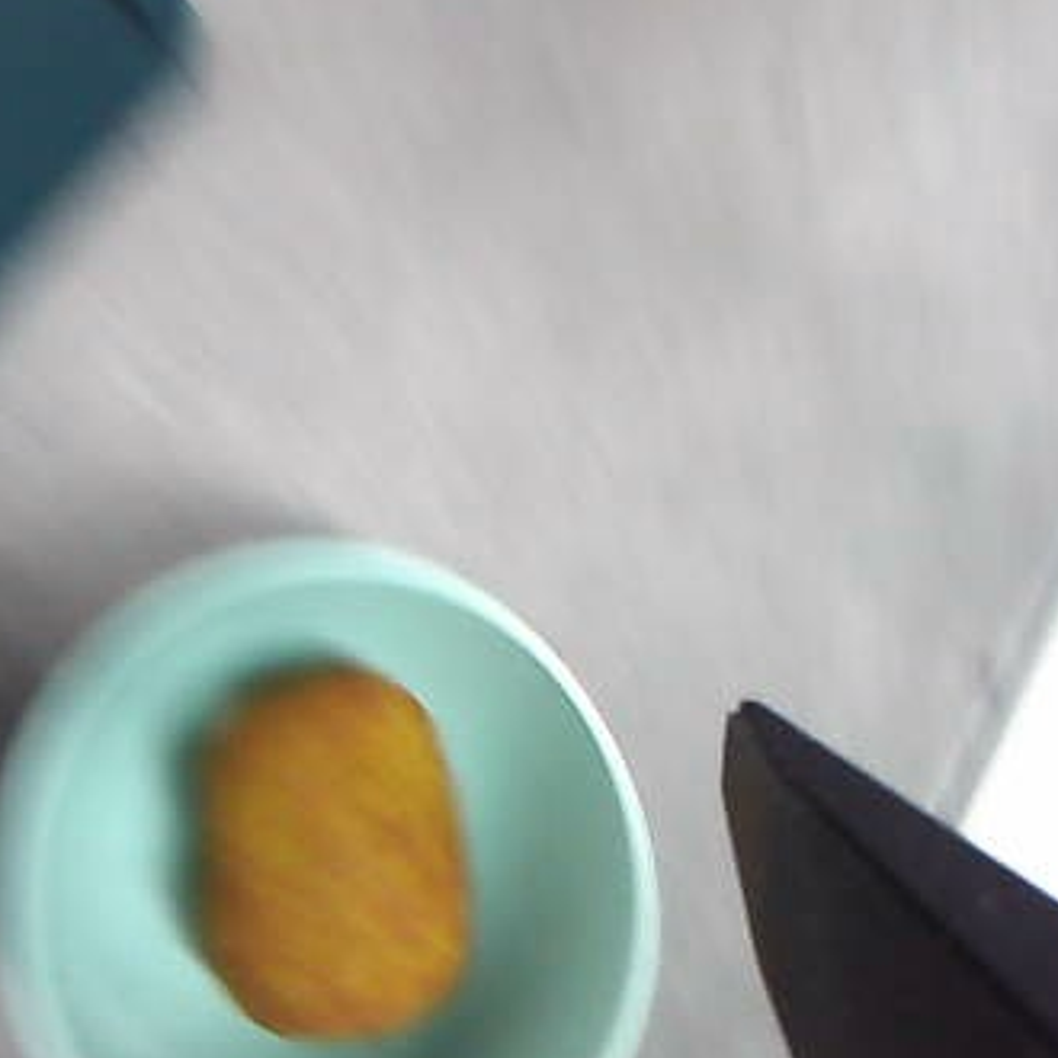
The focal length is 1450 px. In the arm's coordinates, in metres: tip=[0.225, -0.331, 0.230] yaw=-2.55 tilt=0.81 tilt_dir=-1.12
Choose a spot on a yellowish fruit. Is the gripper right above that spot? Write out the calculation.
Yellowish fruit: at (331, 851)
Going straight down, the gripper lands at: (231, 944)
Offset right in the image ≈ 0.019 m
Offset up in the image ≈ 0.016 m
Image right, in the arm's axes = (cos(yaw), sin(yaw)) = (cos(-2.55), sin(-2.55)) = (-0.830, -0.558)
Image up, in the arm's axes = (-sin(yaw), cos(yaw)) = (0.558, -0.830)
Move = offset right · image right + offset up · image up = 0.019 · (-0.830, -0.558) + 0.016 · (0.558, -0.830) = (-0.007, -0.024) m
Target = tip + move = (0.225, -0.331) + (-0.007, -0.024) = (0.218, -0.355) m
Distance to move = √((-0.007)² + (-0.024)²) = 0.025 m
Lined up (within 0.02 m)? 0.025 ≥ 0.02, so no
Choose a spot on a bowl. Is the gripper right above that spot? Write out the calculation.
Bowl: at (72, 883)
Going straight down, the gripper lands at: (231, 944)
Offset right in the image ≈ -0.031 m
Offset up in the image ≈ 0.013 m
Image right, in the arm's axes = (cos(yaw), sin(yaw)) = (cos(-2.55), sin(-2.55)) = (-0.830, -0.558)
Image up, in the arm's axes = (-sin(yaw), cos(yaw)) = (0.558, -0.830)
Move = offset right · image right + offset up · image up = -0.031 · (-0.830, -0.558) + 0.013 · (0.558, -0.830) = (0.033, 0.007) m
Target = tip + move = (0.225, -0.331) + (0.033, 0.007) = (0.258, -0.324) m
Distance to move = √(0.033² + 0.007²) = 0.034 m
Lined up (within 0.02 m)? 0.034 ≥ 0.02, so no
